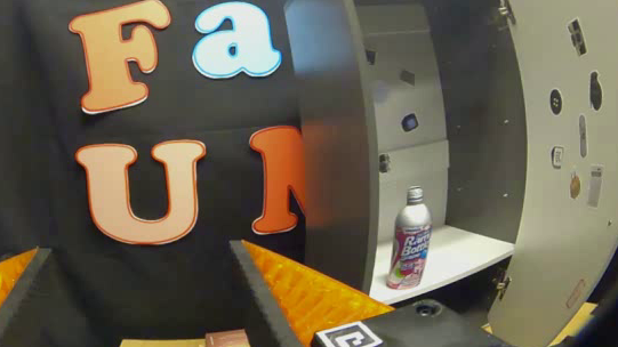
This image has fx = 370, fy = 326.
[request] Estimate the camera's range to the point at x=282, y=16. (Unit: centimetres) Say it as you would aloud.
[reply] Ninety-one centimetres
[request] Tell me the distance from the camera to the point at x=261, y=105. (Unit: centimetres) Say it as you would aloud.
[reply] Ninety-one centimetres
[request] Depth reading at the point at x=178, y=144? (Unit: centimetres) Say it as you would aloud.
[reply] Eighty-six centimetres
